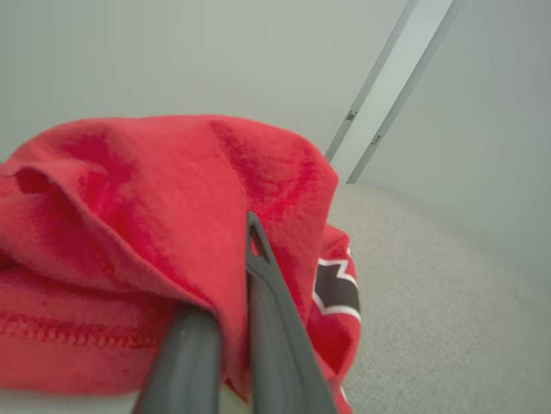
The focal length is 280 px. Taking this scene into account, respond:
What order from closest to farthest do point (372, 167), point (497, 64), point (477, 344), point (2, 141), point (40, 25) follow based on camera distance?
point (477, 344), point (40, 25), point (2, 141), point (497, 64), point (372, 167)

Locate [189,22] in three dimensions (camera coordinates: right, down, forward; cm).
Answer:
(-16.2, -35.0, 50.4)

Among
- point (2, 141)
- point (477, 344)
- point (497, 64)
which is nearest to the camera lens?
point (477, 344)

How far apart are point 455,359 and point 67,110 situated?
24.84 inches

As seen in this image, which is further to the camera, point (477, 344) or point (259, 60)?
point (259, 60)

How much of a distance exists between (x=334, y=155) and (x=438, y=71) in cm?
43.4

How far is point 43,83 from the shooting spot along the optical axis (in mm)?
394

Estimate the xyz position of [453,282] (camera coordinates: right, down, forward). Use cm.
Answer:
(23.9, 10.2, 40.5)

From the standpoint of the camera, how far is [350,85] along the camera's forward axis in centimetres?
99.3

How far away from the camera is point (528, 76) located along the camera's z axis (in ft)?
2.386

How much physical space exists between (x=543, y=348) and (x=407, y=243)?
0.645ft

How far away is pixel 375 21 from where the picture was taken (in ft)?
2.890

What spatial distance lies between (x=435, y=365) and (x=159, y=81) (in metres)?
0.600

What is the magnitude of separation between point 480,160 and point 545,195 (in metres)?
0.166

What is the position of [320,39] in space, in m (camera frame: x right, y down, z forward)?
(0.121, -0.455, 0.770)

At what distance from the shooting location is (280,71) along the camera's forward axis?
741 mm

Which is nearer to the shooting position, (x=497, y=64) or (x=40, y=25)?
(x=40, y=25)

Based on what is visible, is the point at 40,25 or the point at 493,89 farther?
the point at 493,89

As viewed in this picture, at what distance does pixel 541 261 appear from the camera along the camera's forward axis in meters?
0.728

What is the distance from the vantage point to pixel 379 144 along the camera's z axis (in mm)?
1056

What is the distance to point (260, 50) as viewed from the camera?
25.89 inches

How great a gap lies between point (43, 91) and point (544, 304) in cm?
90.0

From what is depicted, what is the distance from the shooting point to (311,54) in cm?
78.0
